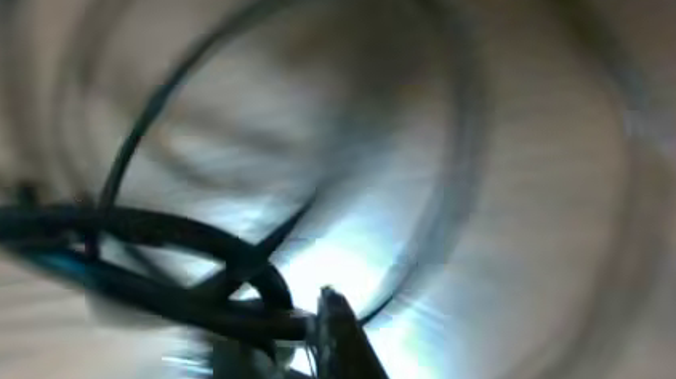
What's the camera depth reading for the surface at 306,32? Report lengths in centimeters. Return JSON.
=> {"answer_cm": 15.6}
distance camera the black coil seen at 162,240
Report lengths in centimeters. Return JSON.
=> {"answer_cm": 17.4}
Now find how far the black coil seen at 162,240 is from the surface at 8,275. Report lengths in centimeters. Return JSON.
=> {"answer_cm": 6.6}
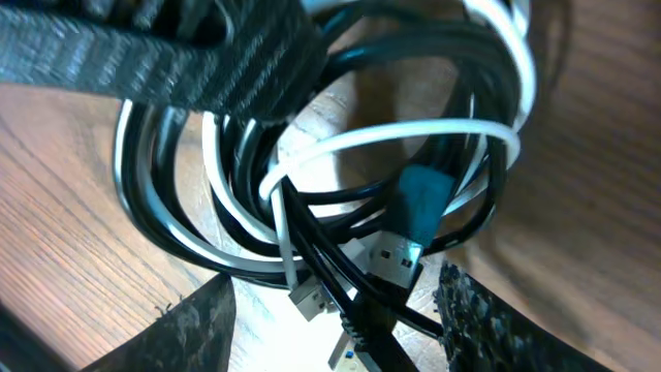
What's the camera depth reading for the teal plug seen at 422,196? Report lengths in centimeters. Return JSON.
=> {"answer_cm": 9.3}
distance camera the silver plug seen at 387,257
Report lengths in centimeters. Return JSON.
=> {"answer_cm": 9.3}
Now find how far the surface at 515,279 is from the silver plug seen at 387,257. Report lengths in centimeters. Return JSON.
=> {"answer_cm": 5.3}
